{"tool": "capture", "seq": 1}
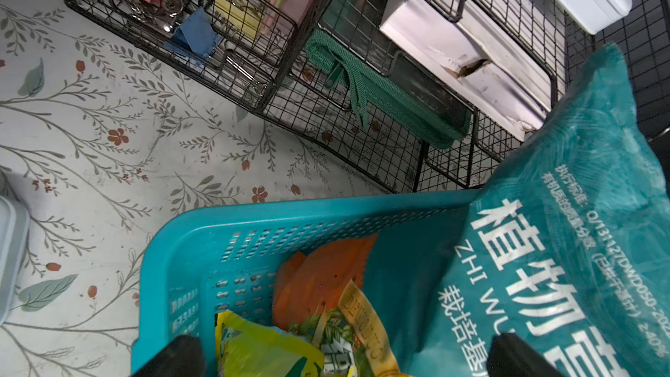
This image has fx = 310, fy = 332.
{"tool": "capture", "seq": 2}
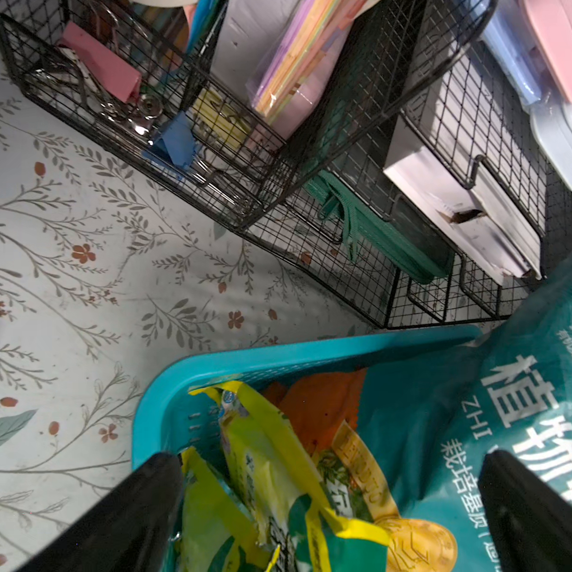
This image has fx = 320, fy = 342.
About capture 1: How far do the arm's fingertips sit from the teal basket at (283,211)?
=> The gap is 12.2 centimetres.
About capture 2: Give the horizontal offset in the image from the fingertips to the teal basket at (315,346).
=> 0.7 centimetres to the left, more or less.
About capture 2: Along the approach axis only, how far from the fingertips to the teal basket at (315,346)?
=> 12.6 centimetres.
